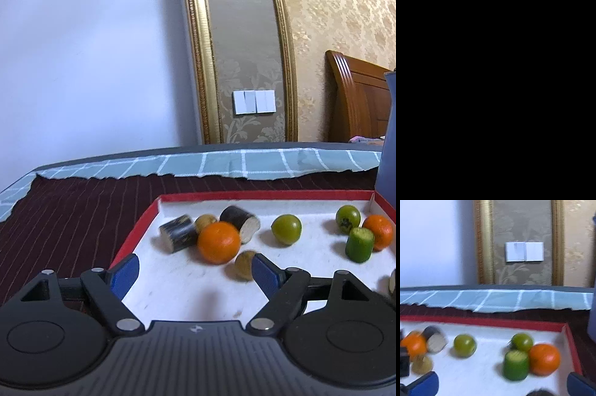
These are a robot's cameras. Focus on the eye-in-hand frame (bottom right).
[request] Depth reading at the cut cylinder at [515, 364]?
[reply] 22.7 centimetres
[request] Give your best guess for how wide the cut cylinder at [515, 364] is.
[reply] 3.3 centimetres
